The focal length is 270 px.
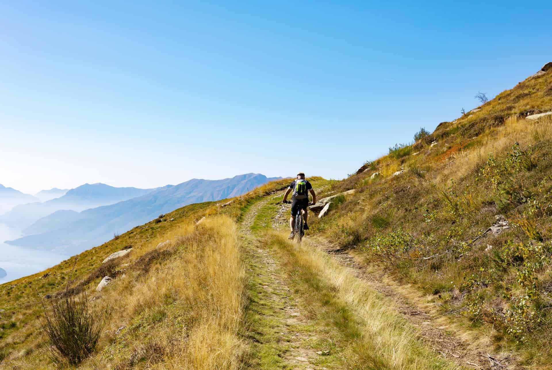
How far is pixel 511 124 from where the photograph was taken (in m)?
13.1

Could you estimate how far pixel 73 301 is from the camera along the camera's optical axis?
6797 mm

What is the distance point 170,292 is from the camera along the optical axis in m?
7.07

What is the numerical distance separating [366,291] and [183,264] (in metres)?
5.93

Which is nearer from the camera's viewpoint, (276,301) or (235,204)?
(276,301)

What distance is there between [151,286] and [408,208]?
9.95 m

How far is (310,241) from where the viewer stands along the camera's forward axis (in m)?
14.2

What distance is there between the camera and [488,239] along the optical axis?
21.6 ft

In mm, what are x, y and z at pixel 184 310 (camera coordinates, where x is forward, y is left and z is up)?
(5641, 1941, -2657)

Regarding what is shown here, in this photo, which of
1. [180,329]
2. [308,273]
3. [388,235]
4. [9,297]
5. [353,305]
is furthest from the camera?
[9,297]

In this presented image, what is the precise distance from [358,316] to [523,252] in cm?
354

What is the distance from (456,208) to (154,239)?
2327 centimetres

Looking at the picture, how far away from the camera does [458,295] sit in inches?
234

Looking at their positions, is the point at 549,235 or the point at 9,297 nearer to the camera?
the point at 549,235

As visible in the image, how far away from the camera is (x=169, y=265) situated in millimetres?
10422

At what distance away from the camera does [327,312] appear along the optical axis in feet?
17.6

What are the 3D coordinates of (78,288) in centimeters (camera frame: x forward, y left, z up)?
(1102, 816, -428)

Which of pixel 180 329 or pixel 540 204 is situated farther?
pixel 540 204

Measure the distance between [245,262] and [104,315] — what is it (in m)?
4.81

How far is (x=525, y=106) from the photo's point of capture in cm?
1727

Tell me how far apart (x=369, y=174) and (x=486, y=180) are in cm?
1302

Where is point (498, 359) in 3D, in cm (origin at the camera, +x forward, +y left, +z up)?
(409, -341, -268)

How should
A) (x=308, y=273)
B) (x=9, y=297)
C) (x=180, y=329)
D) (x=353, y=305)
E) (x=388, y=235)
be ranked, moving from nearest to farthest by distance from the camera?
(x=180, y=329), (x=353, y=305), (x=308, y=273), (x=388, y=235), (x=9, y=297)
